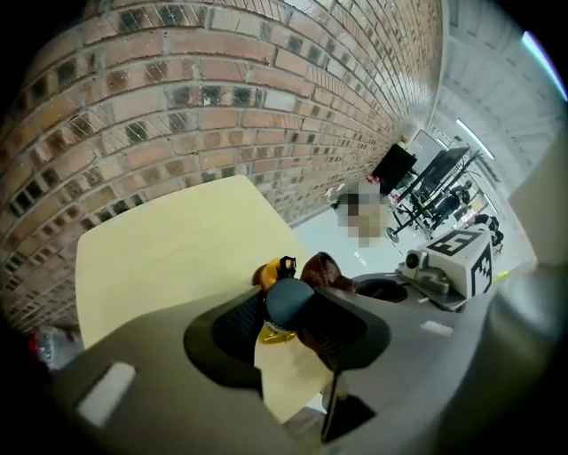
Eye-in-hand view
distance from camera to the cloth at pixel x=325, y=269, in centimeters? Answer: That's 11 cm.
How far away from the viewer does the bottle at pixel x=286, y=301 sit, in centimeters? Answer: I'd say 9 cm.
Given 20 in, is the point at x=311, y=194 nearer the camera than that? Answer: no
